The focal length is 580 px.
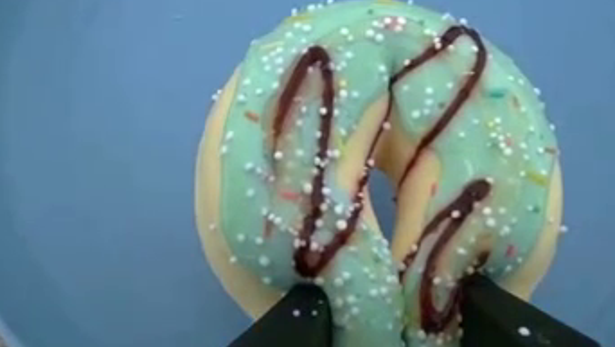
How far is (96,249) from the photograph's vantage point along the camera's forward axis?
13.6 cm

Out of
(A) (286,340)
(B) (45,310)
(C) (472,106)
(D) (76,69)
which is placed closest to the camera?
(A) (286,340)

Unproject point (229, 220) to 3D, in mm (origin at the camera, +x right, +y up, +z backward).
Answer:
(-13, -8, -96)

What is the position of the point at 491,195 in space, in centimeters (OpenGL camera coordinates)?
(3.1, -0.4, -9.5)

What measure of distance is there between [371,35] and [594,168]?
0.076 m

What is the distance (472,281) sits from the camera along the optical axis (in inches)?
3.94

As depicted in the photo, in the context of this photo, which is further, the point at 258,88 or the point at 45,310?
the point at 45,310

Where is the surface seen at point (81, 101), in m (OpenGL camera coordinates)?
(-0.058, 0.018, -0.153)

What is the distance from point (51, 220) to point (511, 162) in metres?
0.101

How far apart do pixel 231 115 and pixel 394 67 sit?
0.029 m

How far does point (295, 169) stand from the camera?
0.305 ft

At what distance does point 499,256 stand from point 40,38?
125 millimetres

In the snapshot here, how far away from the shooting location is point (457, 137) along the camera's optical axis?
97 millimetres

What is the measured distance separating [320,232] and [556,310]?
0.235 ft

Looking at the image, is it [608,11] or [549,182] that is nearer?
[549,182]

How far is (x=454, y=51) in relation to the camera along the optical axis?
0.329 ft

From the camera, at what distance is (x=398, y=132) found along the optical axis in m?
0.099

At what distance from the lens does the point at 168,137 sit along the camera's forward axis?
0.154 meters

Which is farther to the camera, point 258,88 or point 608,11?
point 608,11

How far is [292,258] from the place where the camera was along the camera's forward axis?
0.093 m

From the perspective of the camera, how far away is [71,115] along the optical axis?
150 millimetres

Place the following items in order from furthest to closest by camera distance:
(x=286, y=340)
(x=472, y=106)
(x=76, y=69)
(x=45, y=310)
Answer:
(x=76, y=69) → (x=45, y=310) → (x=472, y=106) → (x=286, y=340)
